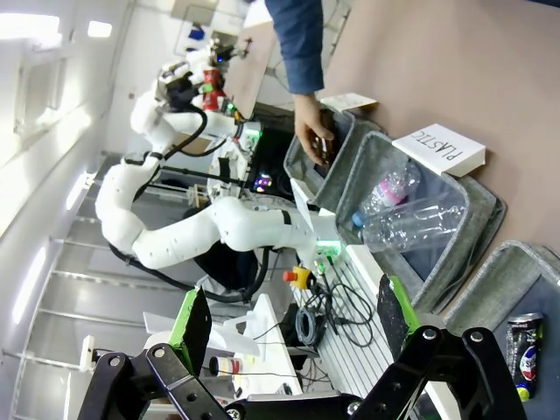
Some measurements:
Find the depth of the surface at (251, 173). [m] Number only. 2.11
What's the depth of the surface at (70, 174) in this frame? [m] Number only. 3.52
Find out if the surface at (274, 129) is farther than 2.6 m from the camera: no
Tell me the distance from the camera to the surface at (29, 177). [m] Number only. 2.19
